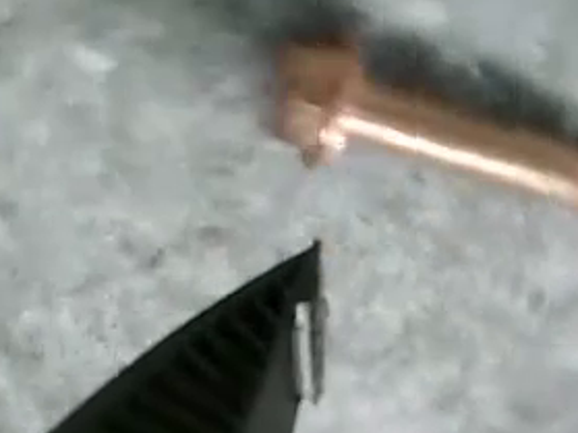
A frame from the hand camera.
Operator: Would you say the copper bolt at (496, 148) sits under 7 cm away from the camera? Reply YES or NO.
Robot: NO
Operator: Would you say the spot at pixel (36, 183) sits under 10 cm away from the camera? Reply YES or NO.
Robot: NO
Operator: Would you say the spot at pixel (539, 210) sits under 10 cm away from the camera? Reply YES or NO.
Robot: NO
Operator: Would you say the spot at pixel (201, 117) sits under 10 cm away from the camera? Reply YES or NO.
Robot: NO
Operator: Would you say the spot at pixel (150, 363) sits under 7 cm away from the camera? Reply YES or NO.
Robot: NO
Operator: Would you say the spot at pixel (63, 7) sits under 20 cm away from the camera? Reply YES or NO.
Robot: YES
